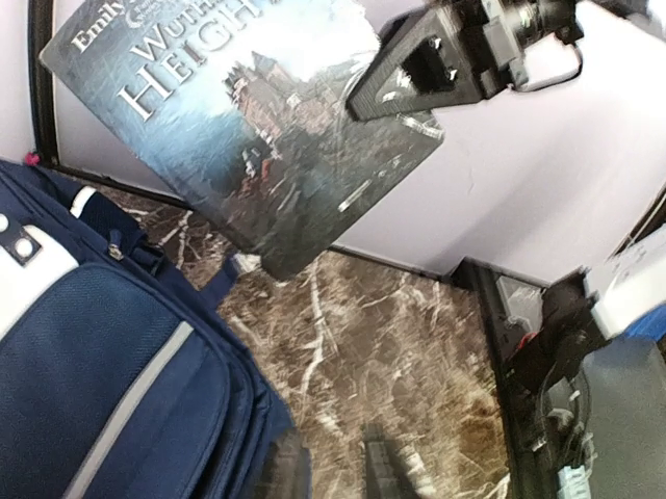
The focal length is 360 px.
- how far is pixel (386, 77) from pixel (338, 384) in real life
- 10.5 inches.
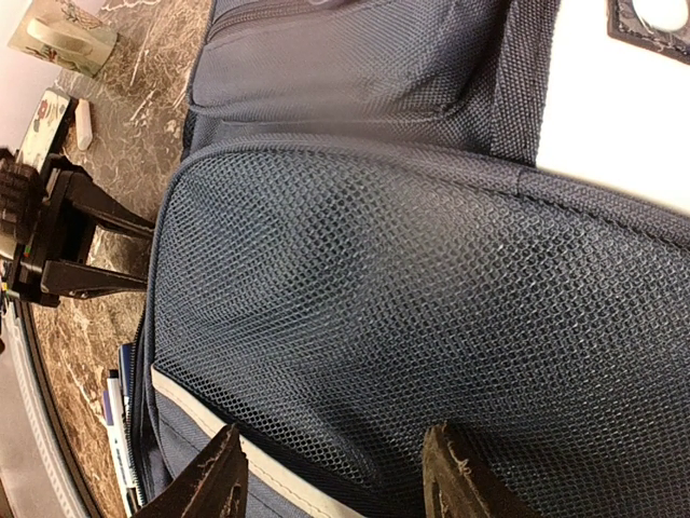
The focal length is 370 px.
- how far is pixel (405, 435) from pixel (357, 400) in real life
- 0.7 inches.
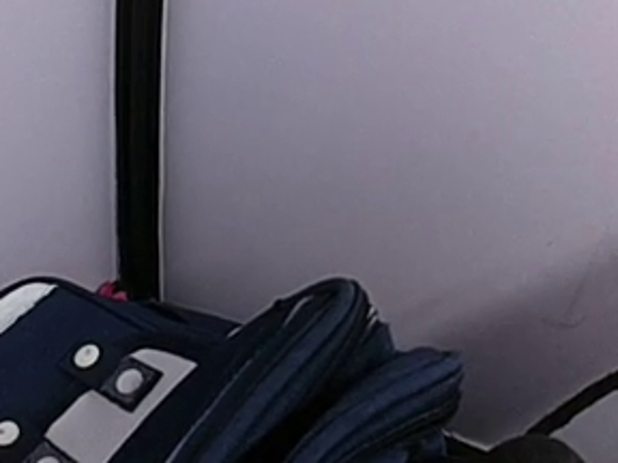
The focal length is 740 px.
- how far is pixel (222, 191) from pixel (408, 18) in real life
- 9.4 inches.
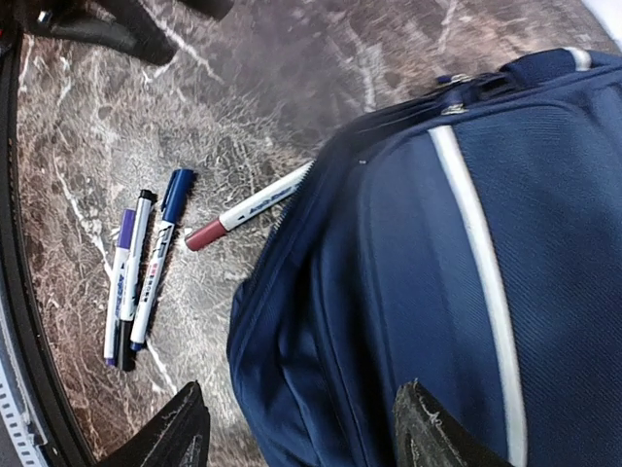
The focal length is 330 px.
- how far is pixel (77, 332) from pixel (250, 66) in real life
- 10.5 inches.
